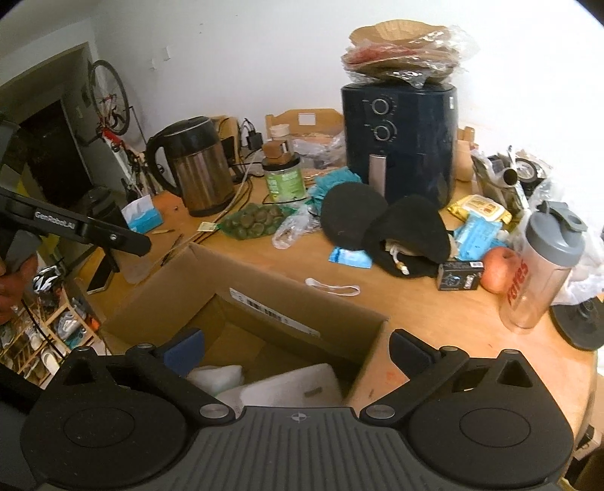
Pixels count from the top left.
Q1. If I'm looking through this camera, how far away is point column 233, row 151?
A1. 84.4 centimetres

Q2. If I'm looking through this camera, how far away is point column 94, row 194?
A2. 42.5 centimetres

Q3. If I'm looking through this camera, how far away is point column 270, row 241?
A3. 58.2 centimetres

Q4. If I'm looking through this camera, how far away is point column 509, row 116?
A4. 53.6 centimetres

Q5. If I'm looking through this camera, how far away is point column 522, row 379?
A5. 7.0 centimetres

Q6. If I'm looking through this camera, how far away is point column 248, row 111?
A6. 112.1 centimetres

